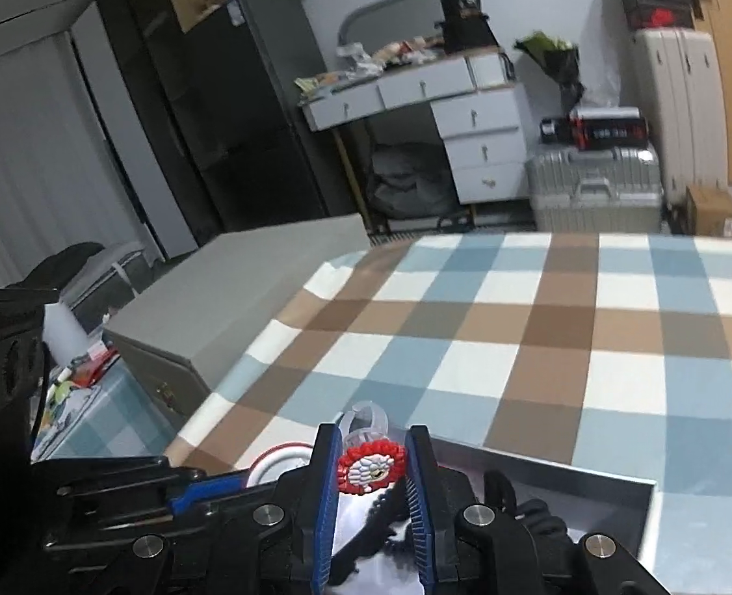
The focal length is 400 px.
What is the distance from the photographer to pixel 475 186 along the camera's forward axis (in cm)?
160.9

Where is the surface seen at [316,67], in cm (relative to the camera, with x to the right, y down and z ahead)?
(-27.3, -127.3, 194.5)

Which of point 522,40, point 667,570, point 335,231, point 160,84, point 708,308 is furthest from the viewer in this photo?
point 160,84

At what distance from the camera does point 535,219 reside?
1292 millimetres

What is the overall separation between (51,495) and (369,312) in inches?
14.60

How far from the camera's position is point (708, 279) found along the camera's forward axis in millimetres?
297

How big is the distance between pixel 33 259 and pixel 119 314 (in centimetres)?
273.1

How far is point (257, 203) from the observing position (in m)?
2.234

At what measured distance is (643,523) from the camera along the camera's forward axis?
12.0 cm

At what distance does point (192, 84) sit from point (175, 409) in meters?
2.029

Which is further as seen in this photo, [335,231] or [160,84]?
[160,84]

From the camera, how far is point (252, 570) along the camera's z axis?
58 mm

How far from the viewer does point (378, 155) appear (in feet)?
6.339

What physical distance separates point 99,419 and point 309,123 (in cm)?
162.8

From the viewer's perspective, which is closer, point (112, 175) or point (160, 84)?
point (160, 84)

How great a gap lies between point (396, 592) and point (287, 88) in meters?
2.024

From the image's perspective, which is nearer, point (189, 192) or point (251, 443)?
point (251, 443)

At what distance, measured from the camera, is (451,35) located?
1.330m

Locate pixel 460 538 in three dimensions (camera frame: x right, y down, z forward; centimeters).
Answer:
(2.0, 5.0, 7.1)

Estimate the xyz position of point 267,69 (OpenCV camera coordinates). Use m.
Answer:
(-0.470, -1.098, 1.659)

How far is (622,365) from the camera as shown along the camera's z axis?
261 millimetres

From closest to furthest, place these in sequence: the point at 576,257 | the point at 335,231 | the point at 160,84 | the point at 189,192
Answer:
the point at 576,257 < the point at 335,231 < the point at 160,84 < the point at 189,192

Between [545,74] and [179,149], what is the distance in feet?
7.196
